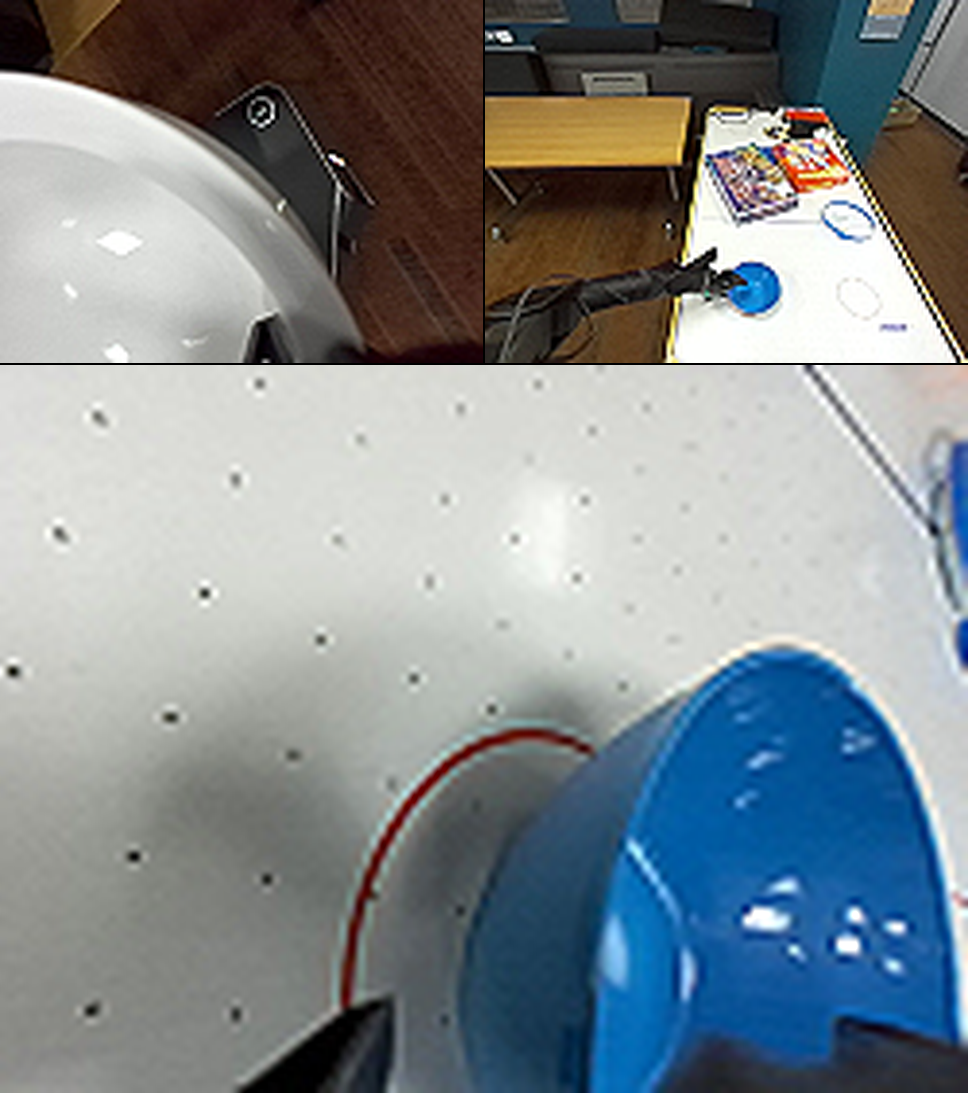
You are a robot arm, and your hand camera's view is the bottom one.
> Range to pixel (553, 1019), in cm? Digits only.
11.2
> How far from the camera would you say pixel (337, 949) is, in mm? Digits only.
143
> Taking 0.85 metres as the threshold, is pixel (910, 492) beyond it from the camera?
no
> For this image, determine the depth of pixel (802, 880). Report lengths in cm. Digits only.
20.4
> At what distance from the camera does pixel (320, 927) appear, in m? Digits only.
0.142
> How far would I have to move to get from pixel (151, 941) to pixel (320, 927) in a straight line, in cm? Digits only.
3.2
